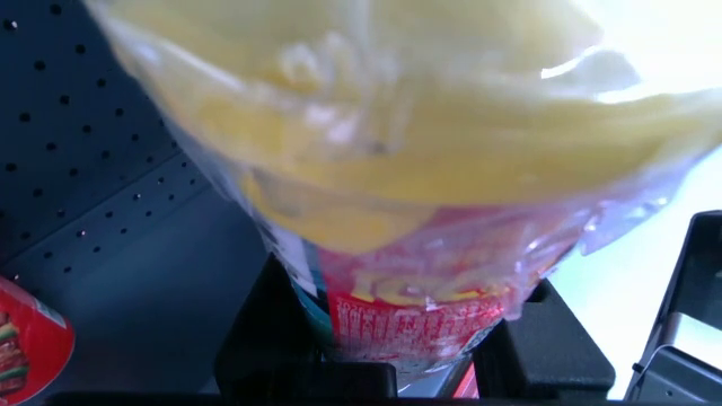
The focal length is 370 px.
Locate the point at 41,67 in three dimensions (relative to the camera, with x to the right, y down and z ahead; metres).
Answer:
(-0.199, -0.088, 0.227)

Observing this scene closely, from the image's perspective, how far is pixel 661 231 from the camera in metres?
0.54

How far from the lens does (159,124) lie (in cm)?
29.9

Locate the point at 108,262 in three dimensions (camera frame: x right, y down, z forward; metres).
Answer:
(-0.218, 0.047, 0.316)

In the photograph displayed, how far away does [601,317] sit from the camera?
1.510 ft

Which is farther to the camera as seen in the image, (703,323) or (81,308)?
(703,323)

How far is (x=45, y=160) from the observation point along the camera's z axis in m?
0.25

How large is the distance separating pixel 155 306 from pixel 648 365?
515 millimetres

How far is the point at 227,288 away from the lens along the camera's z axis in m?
0.32

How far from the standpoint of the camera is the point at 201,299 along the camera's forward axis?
0.31 meters

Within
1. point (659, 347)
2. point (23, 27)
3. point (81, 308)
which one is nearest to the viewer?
point (23, 27)

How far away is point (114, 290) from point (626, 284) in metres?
0.59

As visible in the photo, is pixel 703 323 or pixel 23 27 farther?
pixel 703 323

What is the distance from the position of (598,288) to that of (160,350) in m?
0.51

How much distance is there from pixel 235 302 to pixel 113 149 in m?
0.15

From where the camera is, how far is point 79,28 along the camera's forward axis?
0.23m

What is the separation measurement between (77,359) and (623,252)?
2.085 ft

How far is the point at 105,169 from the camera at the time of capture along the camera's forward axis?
11.08 inches

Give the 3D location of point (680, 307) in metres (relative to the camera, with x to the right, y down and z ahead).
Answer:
(0.385, 0.120, 0.438)

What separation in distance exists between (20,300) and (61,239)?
0.06 meters

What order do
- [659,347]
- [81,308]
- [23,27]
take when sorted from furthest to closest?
[659,347]
[81,308]
[23,27]

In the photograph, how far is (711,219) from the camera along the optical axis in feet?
1.70

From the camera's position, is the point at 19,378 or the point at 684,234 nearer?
the point at 19,378
